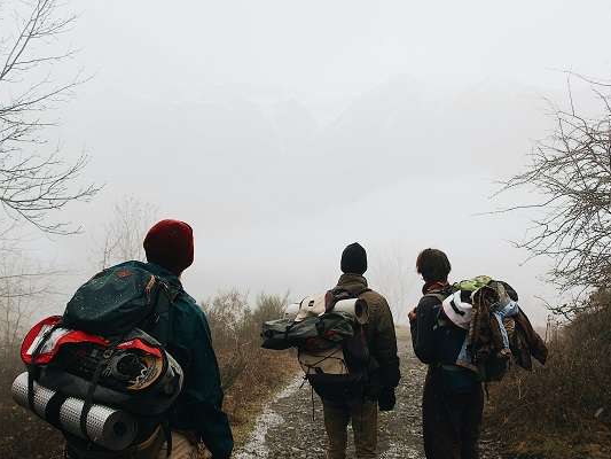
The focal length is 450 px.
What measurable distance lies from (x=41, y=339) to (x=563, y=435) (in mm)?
5545

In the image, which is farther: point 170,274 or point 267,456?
point 267,456

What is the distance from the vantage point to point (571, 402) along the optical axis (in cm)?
561

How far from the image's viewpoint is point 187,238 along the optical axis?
2.55m

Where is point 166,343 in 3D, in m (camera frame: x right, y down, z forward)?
(-0.66, 0.54, 2.14)

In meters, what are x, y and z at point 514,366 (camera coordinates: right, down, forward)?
(3.03, 2.00, 6.77)

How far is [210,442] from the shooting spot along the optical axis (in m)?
2.24

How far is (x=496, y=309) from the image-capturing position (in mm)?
3382

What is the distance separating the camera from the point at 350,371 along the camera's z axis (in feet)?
12.0

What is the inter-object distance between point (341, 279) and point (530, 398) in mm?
3646

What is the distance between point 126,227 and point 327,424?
2739cm

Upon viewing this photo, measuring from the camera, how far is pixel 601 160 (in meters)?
6.15

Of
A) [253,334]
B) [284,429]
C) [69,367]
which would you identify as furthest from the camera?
[253,334]

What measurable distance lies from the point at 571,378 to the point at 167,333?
5.56m

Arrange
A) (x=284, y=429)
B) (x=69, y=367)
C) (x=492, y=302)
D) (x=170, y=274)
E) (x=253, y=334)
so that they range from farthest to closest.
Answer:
(x=253, y=334), (x=284, y=429), (x=492, y=302), (x=170, y=274), (x=69, y=367)

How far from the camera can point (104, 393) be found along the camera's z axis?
1841 millimetres

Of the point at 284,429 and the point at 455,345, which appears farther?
the point at 284,429

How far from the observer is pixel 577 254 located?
633cm

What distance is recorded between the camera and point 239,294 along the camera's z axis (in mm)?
15288

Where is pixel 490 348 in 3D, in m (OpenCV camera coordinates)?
(1.29, 0.84, 3.26)

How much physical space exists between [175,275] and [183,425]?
30.2 inches

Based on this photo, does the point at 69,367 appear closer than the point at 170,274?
Yes

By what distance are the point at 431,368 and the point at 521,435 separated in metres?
2.87
